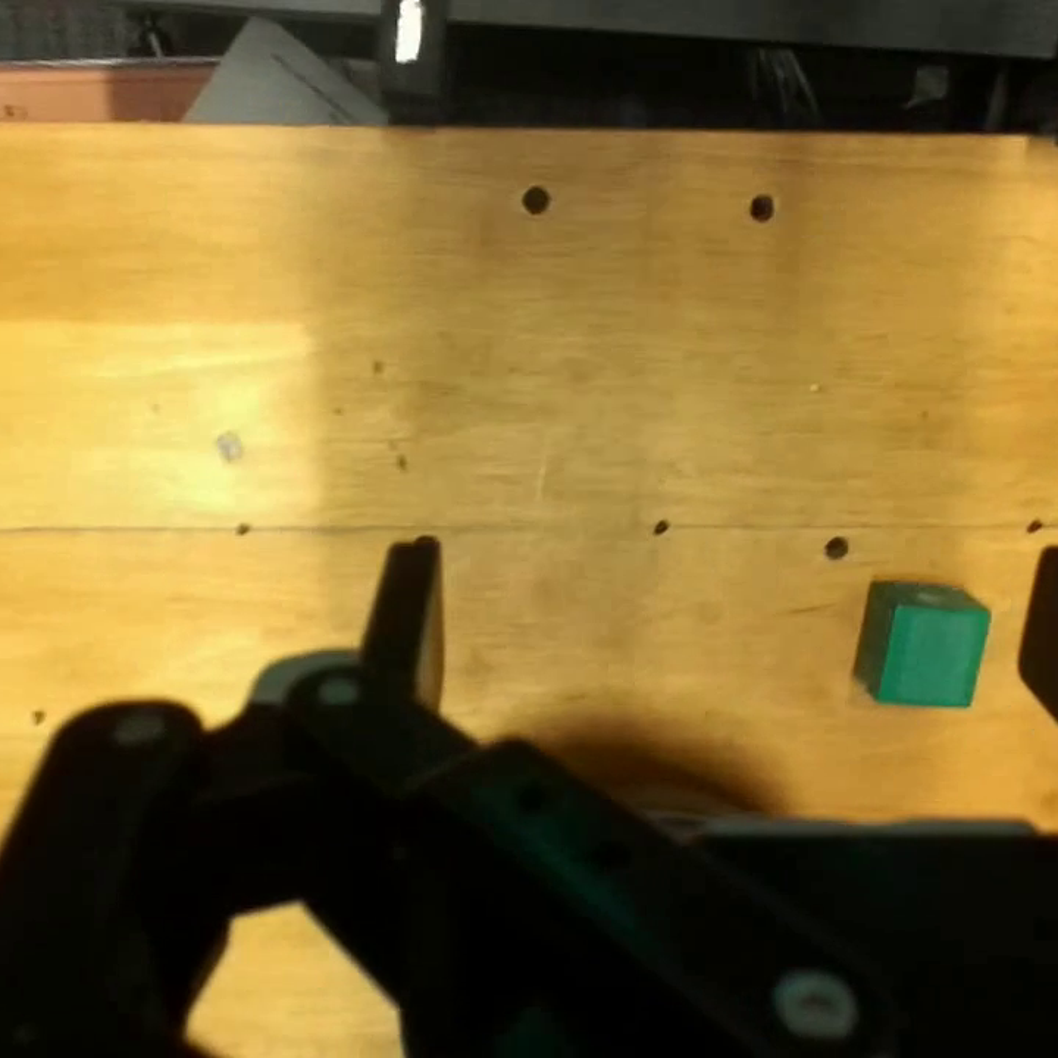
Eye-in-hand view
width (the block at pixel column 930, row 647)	45 mm.
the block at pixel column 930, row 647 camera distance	402 mm.
